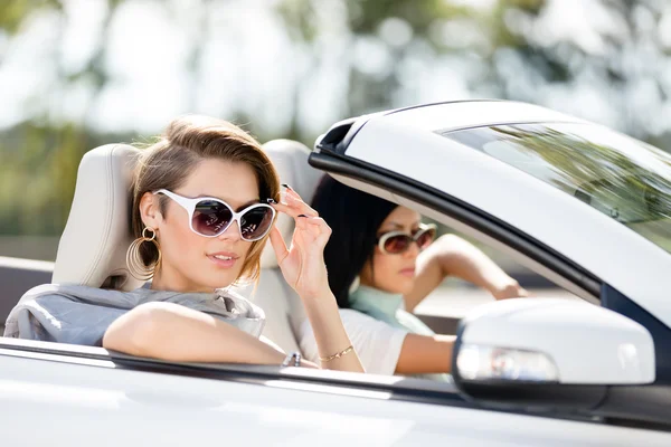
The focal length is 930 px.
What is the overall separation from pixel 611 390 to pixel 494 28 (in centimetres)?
1958

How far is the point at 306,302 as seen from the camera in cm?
246

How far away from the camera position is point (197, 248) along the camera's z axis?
7.37 feet

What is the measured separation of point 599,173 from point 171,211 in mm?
1017

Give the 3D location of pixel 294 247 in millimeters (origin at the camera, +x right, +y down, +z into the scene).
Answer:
(-111, 66, 2545)

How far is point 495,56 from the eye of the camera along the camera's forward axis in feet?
64.8

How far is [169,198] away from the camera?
7.50ft

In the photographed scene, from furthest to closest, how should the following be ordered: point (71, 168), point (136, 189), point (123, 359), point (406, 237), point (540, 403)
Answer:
point (71, 168) > point (406, 237) > point (136, 189) > point (123, 359) > point (540, 403)

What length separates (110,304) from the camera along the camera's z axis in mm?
2299

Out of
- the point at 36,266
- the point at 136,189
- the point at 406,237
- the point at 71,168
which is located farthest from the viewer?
the point at 71,168

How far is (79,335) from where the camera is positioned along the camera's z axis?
211cm

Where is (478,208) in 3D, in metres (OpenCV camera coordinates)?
(0.25, -0.03, 1.61)

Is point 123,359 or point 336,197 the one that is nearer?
point 123,359

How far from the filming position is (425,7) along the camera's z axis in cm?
2077

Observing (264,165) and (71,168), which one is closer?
(264,165)

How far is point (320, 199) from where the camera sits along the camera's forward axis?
9.84 ft

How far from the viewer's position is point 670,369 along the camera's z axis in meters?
1.45

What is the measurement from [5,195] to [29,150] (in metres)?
1.15

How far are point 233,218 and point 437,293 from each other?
11.3 meters

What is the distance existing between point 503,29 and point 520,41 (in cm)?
53

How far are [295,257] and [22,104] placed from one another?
15787 millimetres

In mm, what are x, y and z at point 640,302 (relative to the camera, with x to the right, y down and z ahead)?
(485, 126, 1486)
